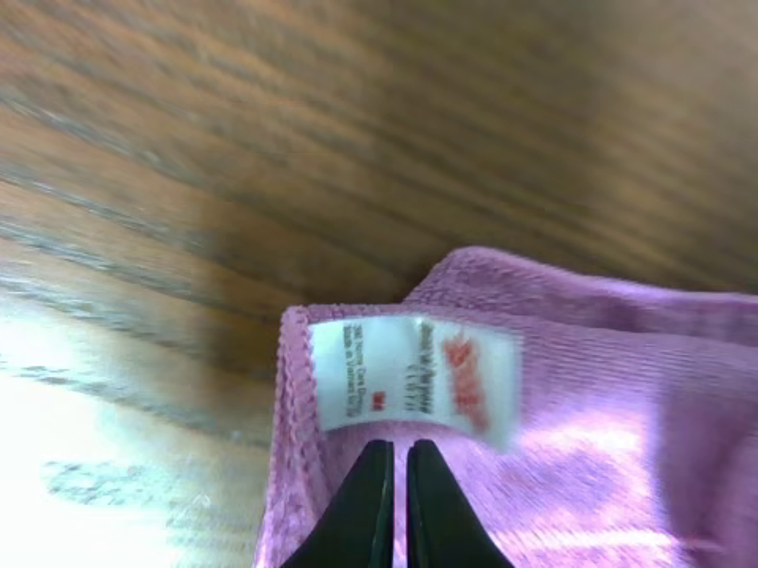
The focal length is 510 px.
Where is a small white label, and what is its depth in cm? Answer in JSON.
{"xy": [409, 368], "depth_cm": 11.6}
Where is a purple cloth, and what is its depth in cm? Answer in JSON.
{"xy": [703, 456], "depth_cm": 14.8}
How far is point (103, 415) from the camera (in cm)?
10.5
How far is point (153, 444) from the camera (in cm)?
10.9
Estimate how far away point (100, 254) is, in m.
0.100
